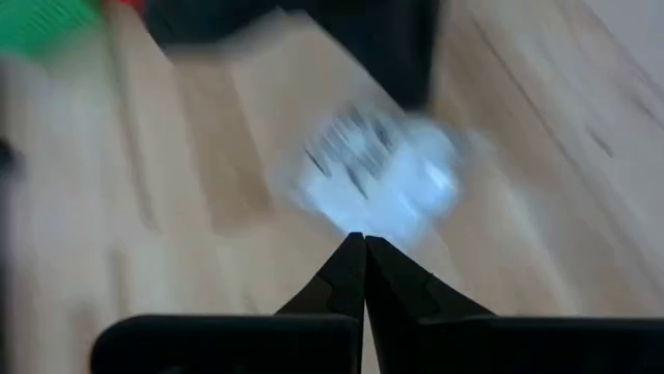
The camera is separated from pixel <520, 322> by 3 cm.
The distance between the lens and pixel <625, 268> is 16 cm.
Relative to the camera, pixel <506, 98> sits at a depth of 19 cm.
